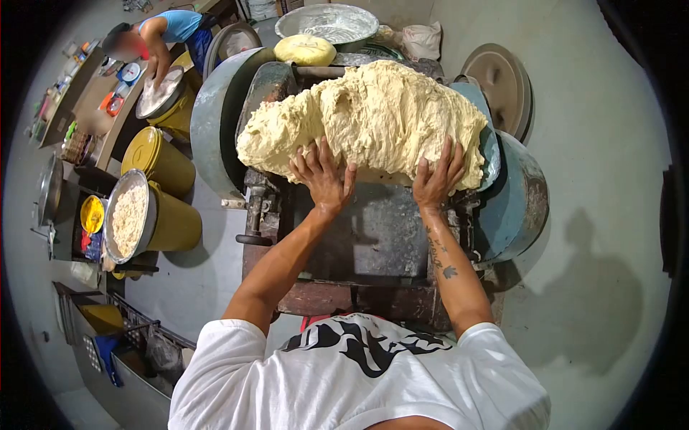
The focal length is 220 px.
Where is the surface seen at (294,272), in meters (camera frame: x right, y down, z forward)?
(-0.089, 0.097, 0.404)

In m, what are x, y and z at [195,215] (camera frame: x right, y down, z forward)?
(-1.066, -0.043, 1.356)

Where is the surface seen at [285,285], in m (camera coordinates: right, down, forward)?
(-0.102, 0.118, 0.385)

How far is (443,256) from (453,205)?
0.859 ft

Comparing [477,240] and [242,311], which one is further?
[477,240]

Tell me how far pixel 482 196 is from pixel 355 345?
630mm

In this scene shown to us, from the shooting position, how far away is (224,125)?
0.444m

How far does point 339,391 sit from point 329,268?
2.829ft

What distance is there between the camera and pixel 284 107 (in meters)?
0.347

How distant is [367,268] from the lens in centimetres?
101.3

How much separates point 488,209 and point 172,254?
2.120 m

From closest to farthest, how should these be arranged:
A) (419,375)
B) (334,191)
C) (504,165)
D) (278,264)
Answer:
(419,375) → (278,264) → (334,191) → (504,165)

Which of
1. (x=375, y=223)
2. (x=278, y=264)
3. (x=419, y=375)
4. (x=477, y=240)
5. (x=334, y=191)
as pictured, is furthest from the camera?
(x=375, y=223)

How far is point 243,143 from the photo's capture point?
37.8 cm

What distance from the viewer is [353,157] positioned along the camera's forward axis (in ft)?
1.418

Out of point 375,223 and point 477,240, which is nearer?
point 477,240

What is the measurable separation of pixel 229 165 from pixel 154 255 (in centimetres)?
179.7

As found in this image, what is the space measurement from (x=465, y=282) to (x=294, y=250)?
32.5 centimetres

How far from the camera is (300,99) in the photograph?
35.6 centimetres

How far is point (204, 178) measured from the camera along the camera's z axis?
533 mm

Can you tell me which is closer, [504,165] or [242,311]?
[242,311]

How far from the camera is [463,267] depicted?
363 millimetres

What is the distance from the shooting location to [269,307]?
0.345m
